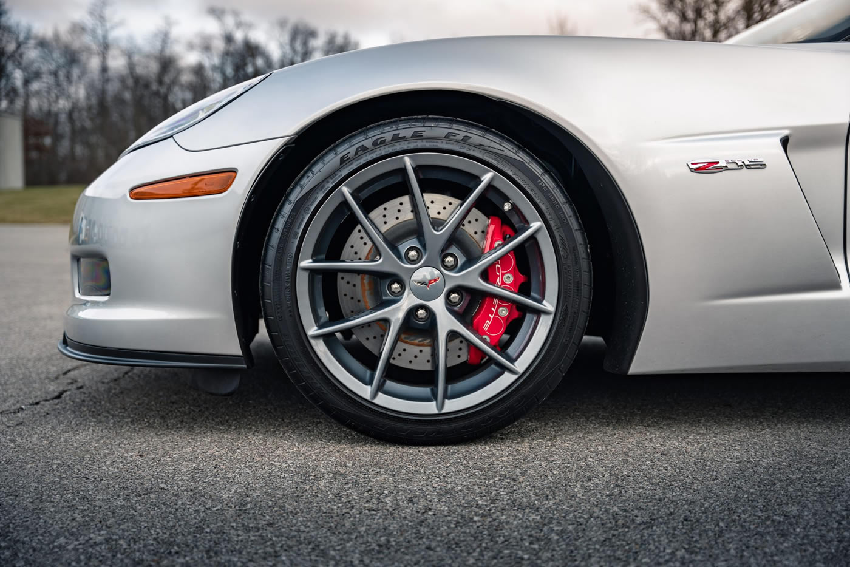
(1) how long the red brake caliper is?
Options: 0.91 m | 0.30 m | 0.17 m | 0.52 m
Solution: 0.30 m
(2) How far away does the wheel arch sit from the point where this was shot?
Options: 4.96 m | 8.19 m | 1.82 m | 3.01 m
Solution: 1.82 m
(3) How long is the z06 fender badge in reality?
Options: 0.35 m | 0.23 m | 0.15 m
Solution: 0.15 m
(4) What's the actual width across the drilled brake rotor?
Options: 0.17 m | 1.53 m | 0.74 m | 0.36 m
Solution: 0.36 m
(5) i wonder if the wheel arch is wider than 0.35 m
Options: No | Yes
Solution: Yes
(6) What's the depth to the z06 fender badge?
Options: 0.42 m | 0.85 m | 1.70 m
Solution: 1.70 m
